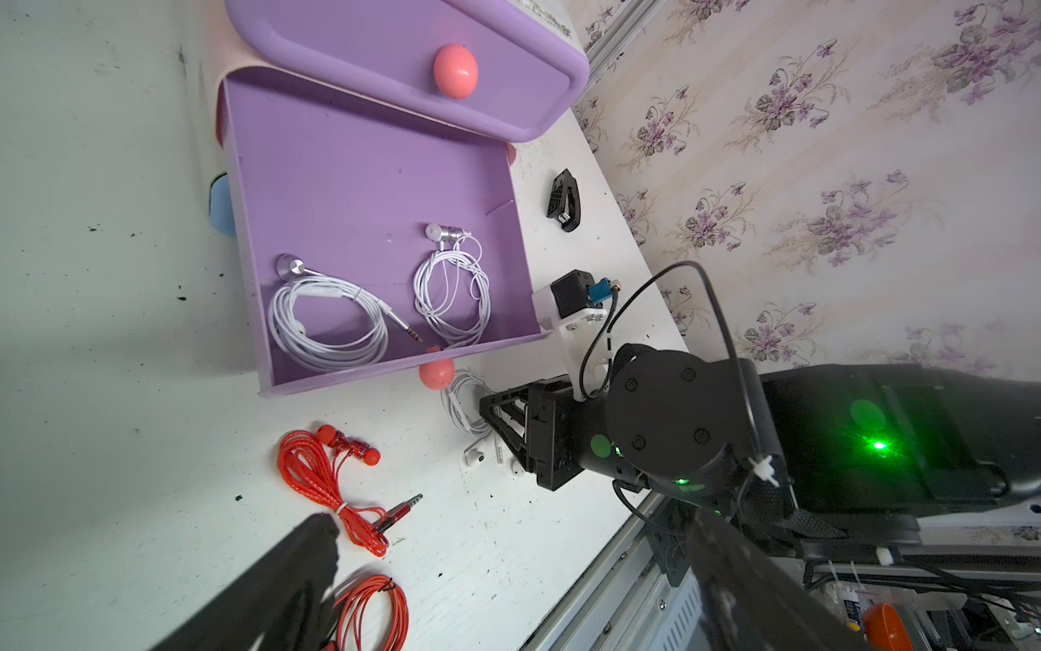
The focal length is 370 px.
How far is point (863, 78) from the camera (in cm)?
55.2
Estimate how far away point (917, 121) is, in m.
0.523
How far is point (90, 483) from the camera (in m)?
0.190
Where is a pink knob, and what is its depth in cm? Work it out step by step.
Location: (453, 62)
Edge pixels: (434, 71), (477, 71)
Span in pixels = 477 - 434 = 43 px
Real span: about 2.3 cm
Distance = focal length * real span / span in pixels = 370 * 2.3 / 43 = 19.8 cm
